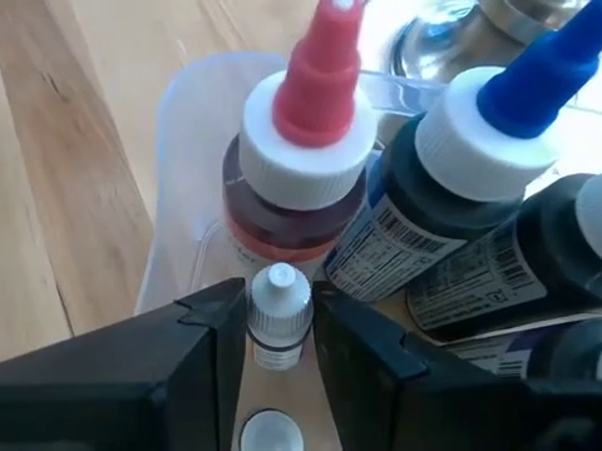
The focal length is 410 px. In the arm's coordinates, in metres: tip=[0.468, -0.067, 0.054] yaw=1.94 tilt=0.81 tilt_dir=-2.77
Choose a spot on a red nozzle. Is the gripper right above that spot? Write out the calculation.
Red nozzle: at (321, 94)
Going straight down, the gripper lands at: (283, 295)
Gap right in the picture ≈ 0.003 m
Gap up in the picture ≈ 0.020 m
Picture right, in the arm's axes = (cos(yaw), sin(yaw)) = (cos(1.94), sin(1.94)) = (-0.361, 0.933)
Picture up, in the arm's axes = (-sin(yaw), cos(yaw)) = (-0.933, -0.361)
Move = gap right × picture right + gap up × picture up = 0.003 × (-0.361, 0.933) + 0.020 × (-0.933, -0.361) = (-0.020, -0.004) m
Target = tip + move = (0.468, -0.067) + (-0.020, -0.004) = (0.448, -0.071) m
Distance to move = √((-0.020)² + (-0.004)²) = 0.02040 m
Lined up (within 0.02 m)? 0.02040 ≥ 0.02, so no
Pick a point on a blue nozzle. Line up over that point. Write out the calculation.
Blue nozzle: at (538, 90)
Going straight down, the gripper lands at: (283, 295)
Gap right in the picture ≈ 0.042 m
Gap up in the picture ≈ 0.022 m
Picture right, in the arm's axes = (cos(yaw), sin(yaw)) = (cos(1.94), sin(1.94)) = (-0.361, 0.933)
Picture up, in the arm's axes = (-sin(yaw), cos(yaw)) = (-0.933, -0.361)
Move = gap right × picture right + gap up × picture up = 0.042 × (-0.361, 0.933) + 0.022 × (-0.933, -0.361) = (-0.036, 0.031) m
Target = tip + move = (0.468, -0.067) + (-0.036, 0.031) = (0.432, -0.036) m
Distance to move = √((-0.036)² + 0.031²) = 0.048 m
Already lined up (within 0.02 m)? 0.048 ≥ 0.02, so no
